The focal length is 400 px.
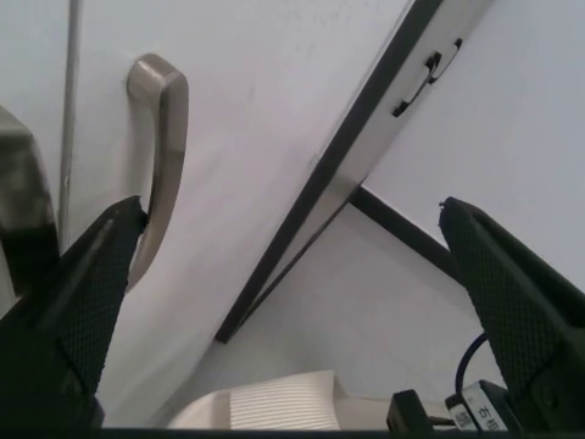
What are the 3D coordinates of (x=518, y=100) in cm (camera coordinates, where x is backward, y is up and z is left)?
(-107.3, 31.1, -58.7)

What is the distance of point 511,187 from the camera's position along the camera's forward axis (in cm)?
117.4

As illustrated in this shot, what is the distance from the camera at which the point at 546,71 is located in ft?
3.35

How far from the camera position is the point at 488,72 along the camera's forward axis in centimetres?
107.4

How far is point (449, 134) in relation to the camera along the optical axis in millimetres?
1184

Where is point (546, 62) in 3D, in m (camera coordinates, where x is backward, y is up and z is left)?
(-1.013, 0.385, -0.621)

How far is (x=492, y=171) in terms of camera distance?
3.864ft

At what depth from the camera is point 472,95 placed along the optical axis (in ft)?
3.66

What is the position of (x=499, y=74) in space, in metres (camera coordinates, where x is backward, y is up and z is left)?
(-1.067, 0.377, -0.534)

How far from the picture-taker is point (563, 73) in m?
1.01

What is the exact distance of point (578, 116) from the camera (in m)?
1.03

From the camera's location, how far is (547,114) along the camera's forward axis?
3.475ft

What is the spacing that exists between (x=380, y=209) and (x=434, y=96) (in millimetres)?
412

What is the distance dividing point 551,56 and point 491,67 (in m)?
0.13
